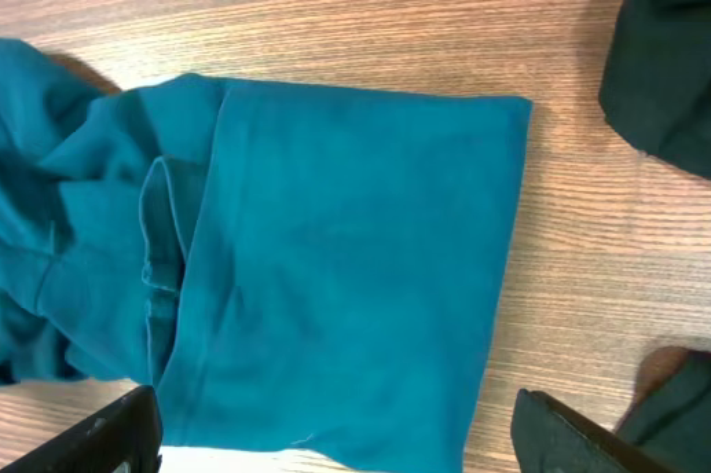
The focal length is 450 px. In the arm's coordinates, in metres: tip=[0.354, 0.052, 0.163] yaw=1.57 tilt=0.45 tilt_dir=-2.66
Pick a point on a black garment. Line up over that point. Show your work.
Black garment: at (695, 98)
Going straight down, the gripper lands at: (407, 304)
Gap right in the picture ≈ 0.126 m
Gap up in the picture ≈ 0.096 m
Picture right, in the arm's axes = (cos(yaw), sin(yaw)) = (cos(1.57), sin(1.57)) = (0.001, 1.000)
Picture up, in the arm's axes = (-sin(yaw), cos(yaw)) = (-1.000, 0.001)
Move = gap right * picture right + gap up * picture up = 0.126 * (0.001, 1.000) + 0.096 * (-1.000, 0.001) = (-0.096, 0.126) m
Target = tip + move = (0.354, 0.052) + (-0.096, 0.126) = (0.258, 0.178) m
Distance to move = sqrt((-0.096)^2 + 0.126^2) = 0.158 m
Lined up already (within 0.02 m)? 0.158 >= 0.02, so no
